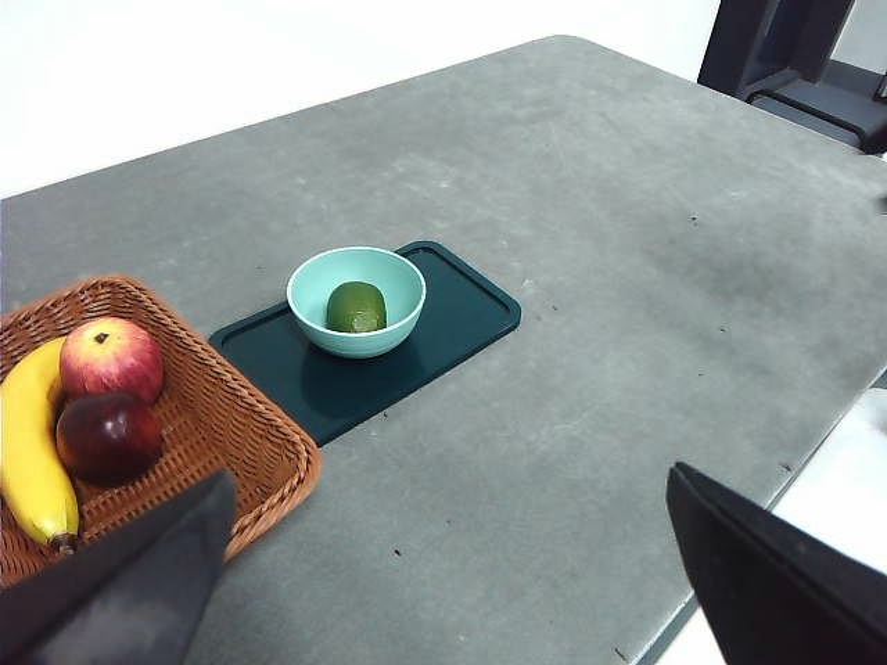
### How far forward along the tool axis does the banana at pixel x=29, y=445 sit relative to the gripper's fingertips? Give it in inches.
10.6 in forward.

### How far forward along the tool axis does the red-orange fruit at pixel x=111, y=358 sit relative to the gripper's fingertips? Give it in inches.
12.4 in forward.

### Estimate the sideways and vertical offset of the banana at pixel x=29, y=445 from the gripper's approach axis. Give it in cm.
Aligning the claw with the banana at pixel x=29, y=445 in gripper coordinates takes 28.8 cm to the left and 15.0 cm down.

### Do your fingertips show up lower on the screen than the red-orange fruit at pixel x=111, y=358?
Yes.

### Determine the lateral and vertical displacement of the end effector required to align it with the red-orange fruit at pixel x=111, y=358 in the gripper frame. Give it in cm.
Shift 24.8 cm to the left and 10.6 cm down.

